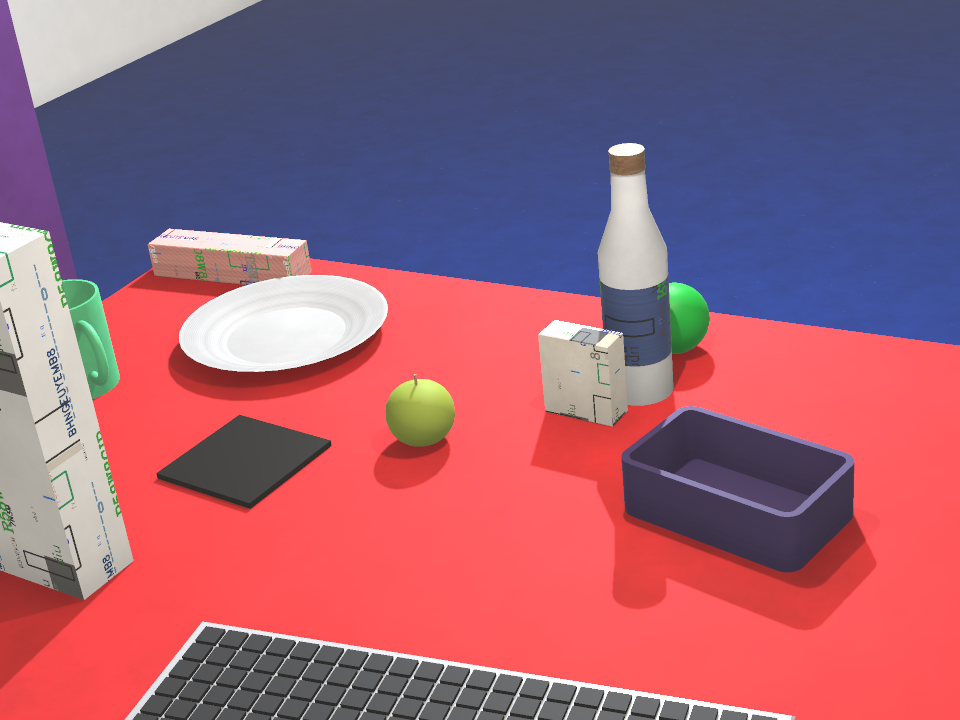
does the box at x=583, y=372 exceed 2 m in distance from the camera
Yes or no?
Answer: No.
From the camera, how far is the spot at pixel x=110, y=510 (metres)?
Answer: Approx. 1.18 m.
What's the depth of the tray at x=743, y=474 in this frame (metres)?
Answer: Approx. 1.23 m.
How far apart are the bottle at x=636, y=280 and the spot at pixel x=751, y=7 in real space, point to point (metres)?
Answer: Approx. 3.54 m.
